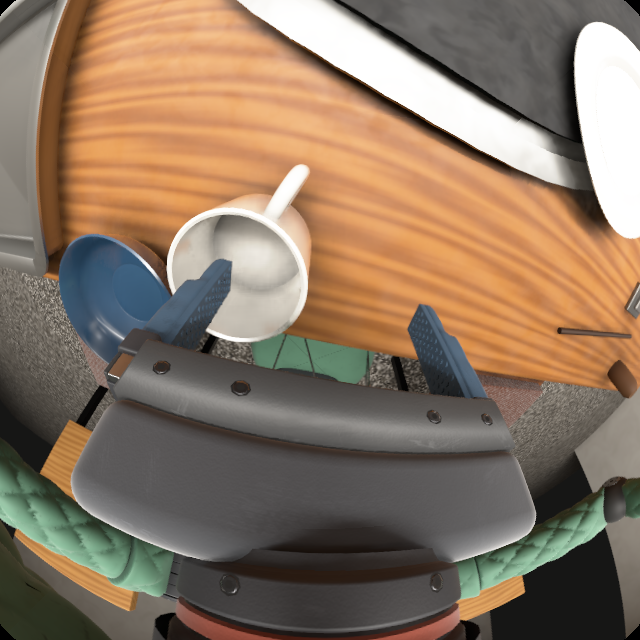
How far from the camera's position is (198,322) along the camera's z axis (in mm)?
106

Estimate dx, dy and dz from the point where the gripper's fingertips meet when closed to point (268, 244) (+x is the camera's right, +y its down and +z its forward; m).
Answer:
(-0.049, -0.053, 0.075)

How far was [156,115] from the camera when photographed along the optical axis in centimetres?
15.8

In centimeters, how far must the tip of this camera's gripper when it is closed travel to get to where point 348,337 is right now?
14.6

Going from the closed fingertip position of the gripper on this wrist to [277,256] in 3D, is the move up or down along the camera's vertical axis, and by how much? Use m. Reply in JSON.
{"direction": "up", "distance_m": 0.044}

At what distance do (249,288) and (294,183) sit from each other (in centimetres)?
13.2

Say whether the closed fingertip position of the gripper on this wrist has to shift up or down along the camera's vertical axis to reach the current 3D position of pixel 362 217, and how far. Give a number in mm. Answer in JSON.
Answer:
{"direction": "up", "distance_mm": 75}

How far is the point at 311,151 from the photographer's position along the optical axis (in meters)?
0.186

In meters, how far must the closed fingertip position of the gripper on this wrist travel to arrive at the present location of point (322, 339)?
0.148

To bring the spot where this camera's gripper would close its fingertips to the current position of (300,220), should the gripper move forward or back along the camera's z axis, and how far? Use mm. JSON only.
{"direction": "forward", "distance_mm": 49}

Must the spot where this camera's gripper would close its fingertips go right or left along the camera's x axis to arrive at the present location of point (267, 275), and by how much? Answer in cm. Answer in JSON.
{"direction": "left", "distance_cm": 5.3}

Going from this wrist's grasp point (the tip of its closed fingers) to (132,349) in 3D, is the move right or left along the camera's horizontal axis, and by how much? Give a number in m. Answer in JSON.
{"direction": "left", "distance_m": 0.062}

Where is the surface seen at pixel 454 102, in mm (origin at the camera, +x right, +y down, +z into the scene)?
(104, -168, 138)

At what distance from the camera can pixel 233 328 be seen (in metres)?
0.201

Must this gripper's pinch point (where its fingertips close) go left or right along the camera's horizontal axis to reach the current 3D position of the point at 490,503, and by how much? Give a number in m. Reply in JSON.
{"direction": "right", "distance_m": 0.036}

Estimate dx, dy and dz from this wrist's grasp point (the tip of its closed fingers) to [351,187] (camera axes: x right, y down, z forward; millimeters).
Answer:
(23, -97, 50)

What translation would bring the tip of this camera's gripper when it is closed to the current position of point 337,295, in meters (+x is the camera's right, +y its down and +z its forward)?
(0.014, -0.010, 0.110)

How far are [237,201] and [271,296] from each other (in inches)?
3.85

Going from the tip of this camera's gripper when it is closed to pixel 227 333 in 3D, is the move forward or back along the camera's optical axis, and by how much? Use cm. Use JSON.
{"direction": "forward", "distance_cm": 4.3}

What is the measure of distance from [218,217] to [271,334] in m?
0.113
